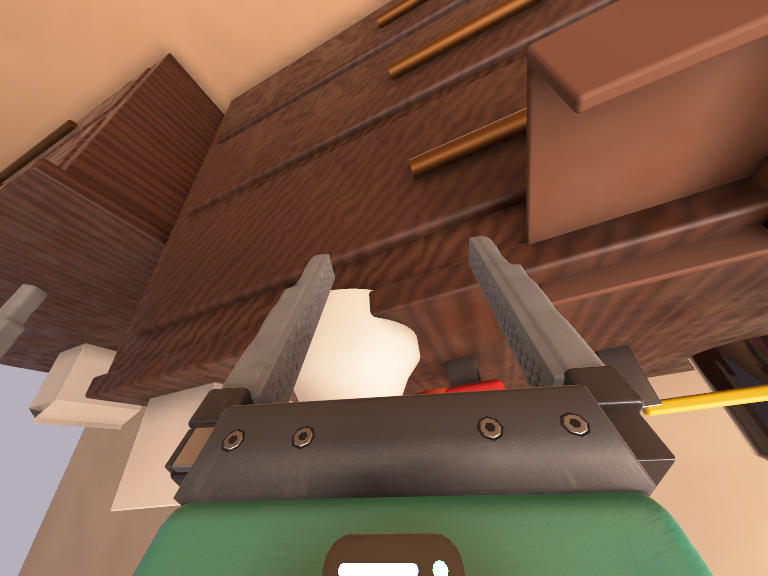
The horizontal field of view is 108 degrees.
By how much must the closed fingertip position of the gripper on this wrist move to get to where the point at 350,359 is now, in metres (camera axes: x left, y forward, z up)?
(0.038, 0.078, -0.080)

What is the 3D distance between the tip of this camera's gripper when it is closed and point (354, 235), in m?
0.159

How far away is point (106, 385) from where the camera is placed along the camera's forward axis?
1.229 ft

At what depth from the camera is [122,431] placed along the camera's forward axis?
1.458m

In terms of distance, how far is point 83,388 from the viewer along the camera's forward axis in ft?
2.775

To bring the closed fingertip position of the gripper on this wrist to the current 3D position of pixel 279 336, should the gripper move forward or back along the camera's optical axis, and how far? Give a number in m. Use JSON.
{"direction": "back", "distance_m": 0.063}

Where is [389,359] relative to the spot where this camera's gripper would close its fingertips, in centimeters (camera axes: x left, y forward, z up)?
(0.4, 9.1, -8.3)

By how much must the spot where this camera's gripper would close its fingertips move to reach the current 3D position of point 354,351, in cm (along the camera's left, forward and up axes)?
(3.4, 7.8, -7.3)

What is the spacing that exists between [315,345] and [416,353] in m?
0.102

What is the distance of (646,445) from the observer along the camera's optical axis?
5.7 cm

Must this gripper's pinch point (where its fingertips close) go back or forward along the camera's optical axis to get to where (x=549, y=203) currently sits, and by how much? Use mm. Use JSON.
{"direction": "forward", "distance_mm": 27}

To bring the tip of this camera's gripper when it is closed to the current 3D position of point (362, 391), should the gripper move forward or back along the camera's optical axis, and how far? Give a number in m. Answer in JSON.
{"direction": "forward", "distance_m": 0.076}

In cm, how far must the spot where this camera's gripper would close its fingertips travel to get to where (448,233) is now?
13.2

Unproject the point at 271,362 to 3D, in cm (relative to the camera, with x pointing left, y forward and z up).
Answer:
(3.7, 9.3, -2.5)

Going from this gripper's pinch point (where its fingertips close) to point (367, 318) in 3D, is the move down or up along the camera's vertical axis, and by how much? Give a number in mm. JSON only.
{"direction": "down", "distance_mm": 45}

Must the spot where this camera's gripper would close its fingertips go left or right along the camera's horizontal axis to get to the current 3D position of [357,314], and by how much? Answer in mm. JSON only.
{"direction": "left", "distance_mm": 33}

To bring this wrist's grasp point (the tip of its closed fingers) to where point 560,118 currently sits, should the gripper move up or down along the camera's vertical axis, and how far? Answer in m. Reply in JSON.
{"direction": "up", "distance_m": 0.070}

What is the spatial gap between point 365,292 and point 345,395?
9.4 centimetres

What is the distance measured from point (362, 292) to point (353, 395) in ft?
0.304

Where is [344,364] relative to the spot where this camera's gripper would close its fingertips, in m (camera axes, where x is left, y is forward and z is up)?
(0.043, 0.078, -0.084)
